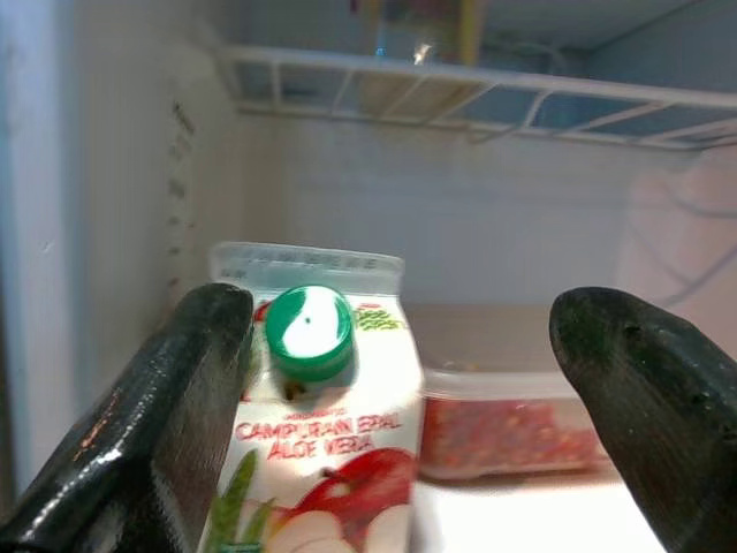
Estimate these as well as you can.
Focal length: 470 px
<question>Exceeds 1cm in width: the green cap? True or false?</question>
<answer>true</answer>
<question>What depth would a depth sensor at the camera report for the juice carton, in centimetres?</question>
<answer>12.5cm</answer>
